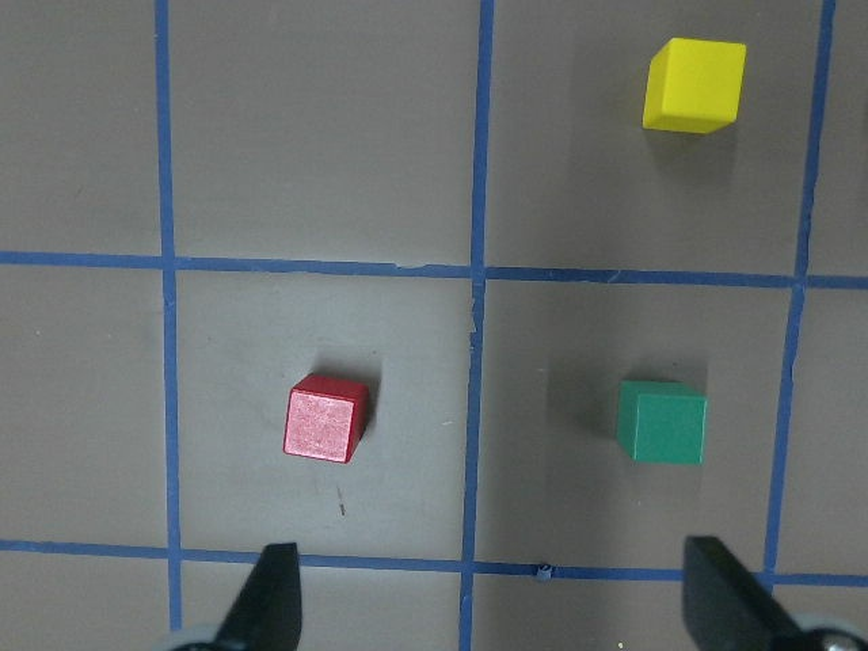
If the green block at (661, 414) were pushed directly away from the centre of the photo, which way would it move in the image, left or right? right
If the items were numbered upward starting from the bottom of the picture, which of the yellow block at (695, 75) or the green block at (661, 414) gets the larger number? the yellow block
